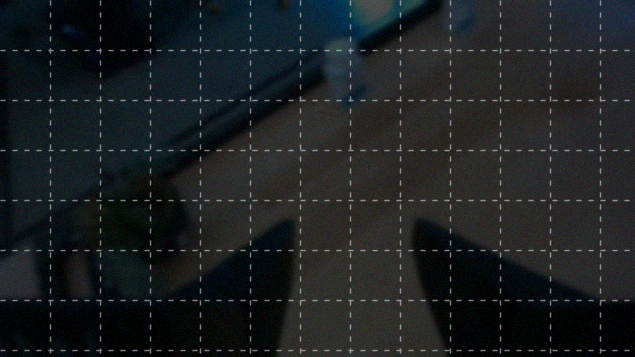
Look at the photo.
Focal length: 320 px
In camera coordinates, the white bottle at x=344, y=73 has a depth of four hundred twenty-four millimetres.
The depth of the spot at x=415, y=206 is three hundred fifty-six millimetres.
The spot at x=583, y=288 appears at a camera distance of two hundred seventy-eight millimetres.
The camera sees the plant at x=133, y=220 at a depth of two hundred ninety-nine millimetres.
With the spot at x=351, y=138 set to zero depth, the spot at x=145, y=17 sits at two thousand three hundred fifteen millimetres.
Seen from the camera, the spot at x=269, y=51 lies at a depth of two thousand two hundred sixty-seven millimetres.
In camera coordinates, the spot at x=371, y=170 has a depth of three hundred ninety-six millimetres.
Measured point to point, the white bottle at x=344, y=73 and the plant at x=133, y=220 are three hundred two millimetres apart.
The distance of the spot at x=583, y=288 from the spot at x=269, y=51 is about two thousand three hundred twelve millimetres.
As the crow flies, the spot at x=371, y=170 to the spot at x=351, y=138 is sixty-one millimetres.
